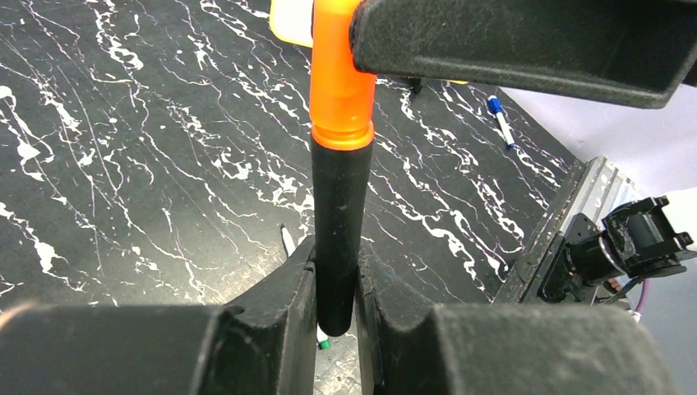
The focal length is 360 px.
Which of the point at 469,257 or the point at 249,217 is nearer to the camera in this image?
the point at 249,217

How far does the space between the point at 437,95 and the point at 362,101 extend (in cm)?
56.4

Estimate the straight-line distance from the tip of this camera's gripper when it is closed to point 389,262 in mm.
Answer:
277

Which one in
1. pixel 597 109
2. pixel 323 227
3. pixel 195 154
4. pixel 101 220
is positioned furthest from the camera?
pixel 597 109

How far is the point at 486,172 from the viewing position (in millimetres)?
554

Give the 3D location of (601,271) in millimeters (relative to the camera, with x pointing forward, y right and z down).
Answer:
(473, 349, 94)

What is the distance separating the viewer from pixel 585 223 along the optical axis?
566mm

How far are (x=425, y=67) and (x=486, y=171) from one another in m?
0.523

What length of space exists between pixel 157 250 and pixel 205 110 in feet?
0.595

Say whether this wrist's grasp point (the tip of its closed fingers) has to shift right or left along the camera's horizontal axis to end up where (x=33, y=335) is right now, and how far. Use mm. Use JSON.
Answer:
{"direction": "left", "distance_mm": 26}

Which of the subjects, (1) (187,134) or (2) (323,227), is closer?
(2) (323,227)

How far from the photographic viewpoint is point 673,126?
0.590m

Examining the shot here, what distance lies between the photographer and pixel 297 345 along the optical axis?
66 mm

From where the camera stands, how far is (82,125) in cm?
36.6

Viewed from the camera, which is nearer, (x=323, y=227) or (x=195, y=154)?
(x=323, y=227)

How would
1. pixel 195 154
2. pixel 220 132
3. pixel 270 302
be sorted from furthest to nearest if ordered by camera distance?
pixel 220 132, pixel 195 154, pixel 270 302

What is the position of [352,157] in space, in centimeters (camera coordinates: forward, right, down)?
(9.2, 0.3, -1.1)

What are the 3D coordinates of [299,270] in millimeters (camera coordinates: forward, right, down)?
(105, -12, 20)

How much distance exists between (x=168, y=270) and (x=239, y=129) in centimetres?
18.6

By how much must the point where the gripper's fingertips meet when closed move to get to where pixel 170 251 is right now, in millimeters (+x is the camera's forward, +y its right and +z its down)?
(188, -161, 30)

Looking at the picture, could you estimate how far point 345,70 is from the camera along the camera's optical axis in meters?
0.080

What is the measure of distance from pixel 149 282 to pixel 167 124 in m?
0.182

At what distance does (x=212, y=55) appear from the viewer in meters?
0.473

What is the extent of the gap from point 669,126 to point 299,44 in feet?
2.060

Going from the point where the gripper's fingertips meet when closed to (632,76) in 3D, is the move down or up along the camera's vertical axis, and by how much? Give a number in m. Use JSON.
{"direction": "up", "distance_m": 0.048}

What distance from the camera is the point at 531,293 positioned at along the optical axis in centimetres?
46.9

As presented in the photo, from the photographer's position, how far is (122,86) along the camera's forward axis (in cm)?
40.4
